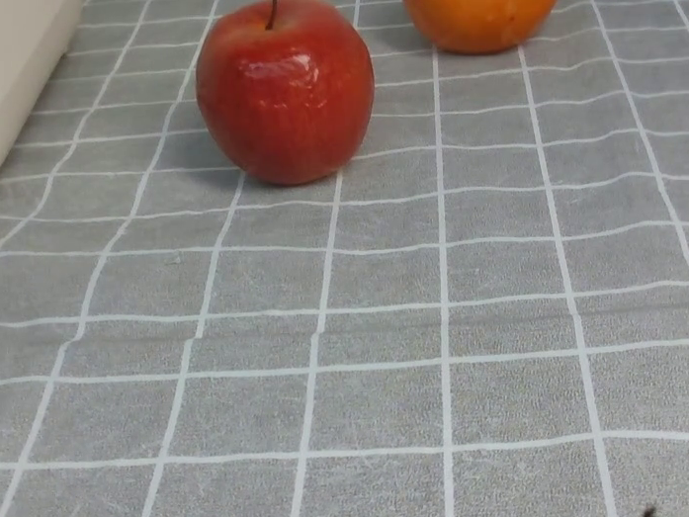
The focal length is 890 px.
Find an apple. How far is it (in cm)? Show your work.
Position in the image: (283, 58)
Opposite edges: (196, 91), (374, 91)
Size in the image = 374 − 196 = 178 px
Actual size ≈ 8.2 cm
Depth = focal length × actual size / size in the image = 890 × 8.2 / 178 = 41.0 cm
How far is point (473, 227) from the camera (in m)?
0.402
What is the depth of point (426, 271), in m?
0.382
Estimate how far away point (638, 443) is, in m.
0.298
